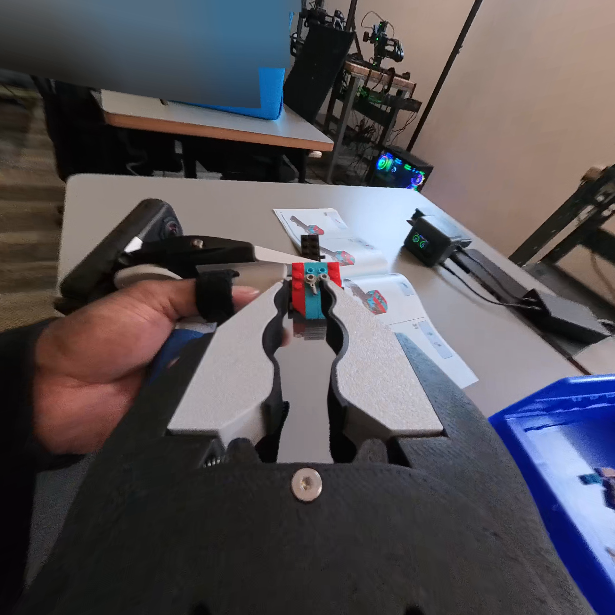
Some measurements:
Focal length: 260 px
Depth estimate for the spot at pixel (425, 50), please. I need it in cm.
255.2 centimeters, roughly.

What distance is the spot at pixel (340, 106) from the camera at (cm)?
Estimated at 341.8 centimeters.

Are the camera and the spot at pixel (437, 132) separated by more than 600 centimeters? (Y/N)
N.

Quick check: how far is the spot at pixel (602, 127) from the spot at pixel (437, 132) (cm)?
Around 125.4 centimeters, point to point.

